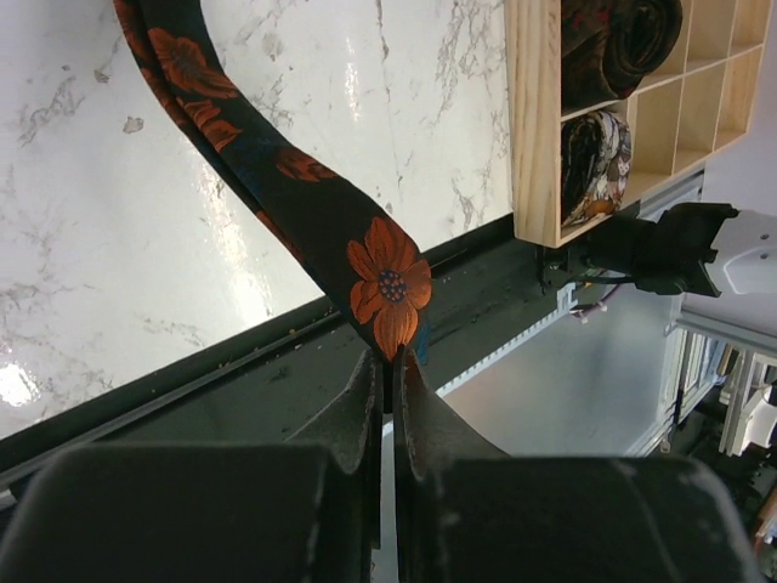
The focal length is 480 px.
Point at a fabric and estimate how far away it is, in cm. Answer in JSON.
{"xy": [616, 41], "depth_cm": 36.8}
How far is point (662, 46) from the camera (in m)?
0.370
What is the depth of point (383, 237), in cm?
13.5
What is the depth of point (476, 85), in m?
0.387
